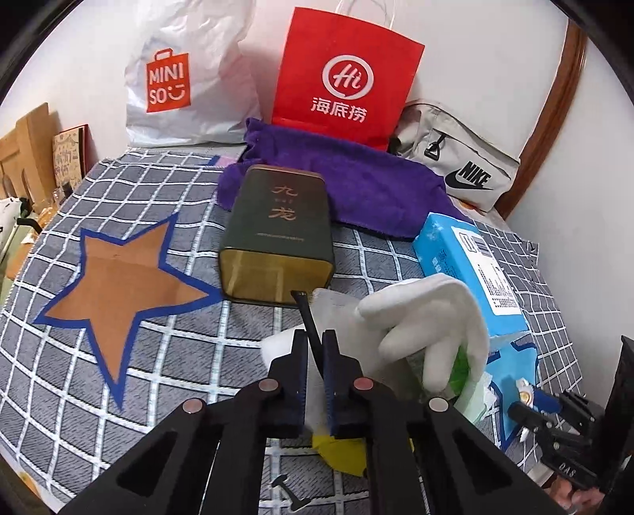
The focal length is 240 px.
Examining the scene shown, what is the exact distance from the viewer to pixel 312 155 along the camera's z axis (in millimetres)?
371

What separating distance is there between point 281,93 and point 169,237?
1.017ft

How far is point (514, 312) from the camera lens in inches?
7.16

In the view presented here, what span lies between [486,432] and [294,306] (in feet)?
0.74

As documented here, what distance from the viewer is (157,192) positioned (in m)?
0.25

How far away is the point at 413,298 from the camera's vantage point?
12.1 cm

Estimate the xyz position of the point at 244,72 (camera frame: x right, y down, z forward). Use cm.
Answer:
(-10.8, -32.0, 27.4)

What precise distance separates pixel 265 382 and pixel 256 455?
0.03 meters

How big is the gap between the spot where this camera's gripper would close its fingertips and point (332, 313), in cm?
2.6

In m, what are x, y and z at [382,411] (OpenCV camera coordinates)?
(0.021, 0.041, 0.064)

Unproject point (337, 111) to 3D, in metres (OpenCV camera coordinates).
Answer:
(0.043, -0.284, 0.352)

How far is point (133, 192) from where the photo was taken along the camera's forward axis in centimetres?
23.9

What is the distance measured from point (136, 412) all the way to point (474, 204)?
0.66 metres

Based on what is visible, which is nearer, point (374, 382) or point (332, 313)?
point (374, 382)

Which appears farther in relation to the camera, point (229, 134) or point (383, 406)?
point (229, 134)

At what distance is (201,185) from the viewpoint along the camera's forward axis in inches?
10.59

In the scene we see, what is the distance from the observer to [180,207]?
23.9cm

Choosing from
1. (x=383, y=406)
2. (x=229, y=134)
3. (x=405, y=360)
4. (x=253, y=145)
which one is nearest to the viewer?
(x=383, y=406)

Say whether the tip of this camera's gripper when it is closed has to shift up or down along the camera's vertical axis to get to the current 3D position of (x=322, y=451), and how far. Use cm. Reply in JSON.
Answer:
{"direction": "down", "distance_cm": 7.4}

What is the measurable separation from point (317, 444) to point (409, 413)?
0.280ft

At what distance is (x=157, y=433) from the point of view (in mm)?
48

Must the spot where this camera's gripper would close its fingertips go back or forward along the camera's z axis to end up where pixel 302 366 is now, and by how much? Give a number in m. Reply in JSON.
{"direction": "back", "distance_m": 0.039}

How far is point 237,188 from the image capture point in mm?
236

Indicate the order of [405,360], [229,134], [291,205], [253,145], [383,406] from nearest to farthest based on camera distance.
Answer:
[383,406]
[405,360]
[291,205]
[253,145]
[229,134]

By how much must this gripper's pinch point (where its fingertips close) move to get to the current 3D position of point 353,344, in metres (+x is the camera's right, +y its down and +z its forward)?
(0.024, 0.006, 0.010)

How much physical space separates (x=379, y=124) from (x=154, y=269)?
417 millimetres

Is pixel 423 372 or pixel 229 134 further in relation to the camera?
pixel 229 134
